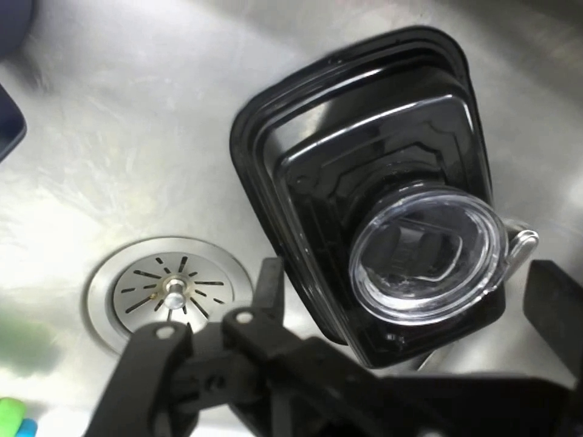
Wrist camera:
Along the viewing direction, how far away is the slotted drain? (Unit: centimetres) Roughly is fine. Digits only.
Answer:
31
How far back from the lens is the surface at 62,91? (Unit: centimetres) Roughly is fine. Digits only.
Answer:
24
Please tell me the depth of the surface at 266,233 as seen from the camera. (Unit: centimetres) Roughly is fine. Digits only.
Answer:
29
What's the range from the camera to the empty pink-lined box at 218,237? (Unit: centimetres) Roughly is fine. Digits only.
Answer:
not in view
